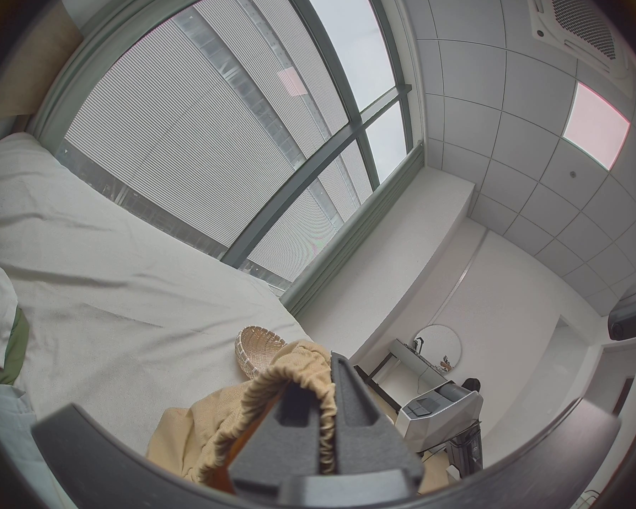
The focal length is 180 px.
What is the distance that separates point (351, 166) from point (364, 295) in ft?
4.389

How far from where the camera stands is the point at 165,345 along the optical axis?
0.365 meters

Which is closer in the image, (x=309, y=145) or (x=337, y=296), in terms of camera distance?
(x=309, y=145)

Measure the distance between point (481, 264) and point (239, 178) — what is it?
3134 millimetres

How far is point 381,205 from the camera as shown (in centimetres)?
205.8

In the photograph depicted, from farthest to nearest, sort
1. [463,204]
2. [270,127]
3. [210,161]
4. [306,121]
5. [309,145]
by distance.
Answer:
[463,204] > [309,145] > [306,121] > [270,127] > [210,161]

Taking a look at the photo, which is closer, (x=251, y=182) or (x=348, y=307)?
(x=251, y=182)

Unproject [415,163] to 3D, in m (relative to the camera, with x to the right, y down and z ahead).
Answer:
(1.278, -1.209, 2.115)

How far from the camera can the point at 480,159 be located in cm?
155.5

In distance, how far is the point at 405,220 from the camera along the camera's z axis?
2109 mm

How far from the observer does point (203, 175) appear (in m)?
0.978

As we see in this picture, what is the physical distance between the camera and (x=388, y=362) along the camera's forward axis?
2.112m

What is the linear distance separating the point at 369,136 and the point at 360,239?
112.5 centimetres

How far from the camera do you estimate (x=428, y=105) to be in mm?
1530

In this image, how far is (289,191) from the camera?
4.497 feet

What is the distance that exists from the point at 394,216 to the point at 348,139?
117.0cm

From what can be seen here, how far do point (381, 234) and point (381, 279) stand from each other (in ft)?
1.841

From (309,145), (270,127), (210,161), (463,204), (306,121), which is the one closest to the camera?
(210,161)

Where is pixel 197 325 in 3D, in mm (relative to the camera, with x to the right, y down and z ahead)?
(-410, 236, 531)

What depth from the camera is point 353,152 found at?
5.252 feet

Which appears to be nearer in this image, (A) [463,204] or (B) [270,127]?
(B) [270,127]

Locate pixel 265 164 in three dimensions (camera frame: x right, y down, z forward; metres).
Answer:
(-0.375, -0.643, 1.223)

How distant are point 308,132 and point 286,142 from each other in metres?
0.214
